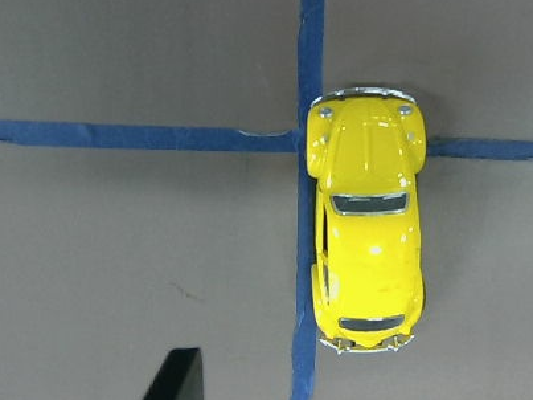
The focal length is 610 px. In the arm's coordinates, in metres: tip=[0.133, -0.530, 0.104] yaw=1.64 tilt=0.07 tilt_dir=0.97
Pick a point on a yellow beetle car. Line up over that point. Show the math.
Yellow beetle car: at (365, 141)
Going straight down, the gripper lands at: (361, 261)
Offset right in the picture ≈ 0.002 m
Offset up in the picture ≈ 0.046 m
Picture right, in the arm's axes = (cos(yaw), sin(yaw)) = (cos(1.64), sin(1.64)) = (-0.069, 0.998)
Picture up, in the arm's axes = (-sin(yaw), cos(yaw)) = (-0.998, -0.069)
Move = offset right * picture right + offset up * picture up = 0.002 * (-0.069, 0.998) + 0.046 * (-0.998, -0.069) = (-0.046, -0.001) m
Target = tip + move = (0.133, -0.530) + (-0.046, -0.001) = (0.087, -0.531) m
Distance to move = sqrt((-0.046)^2 + (-0.001)^2) = 0.046 m
Lined up already (within 0.02 m)? 0.046 >= 0.02, so no
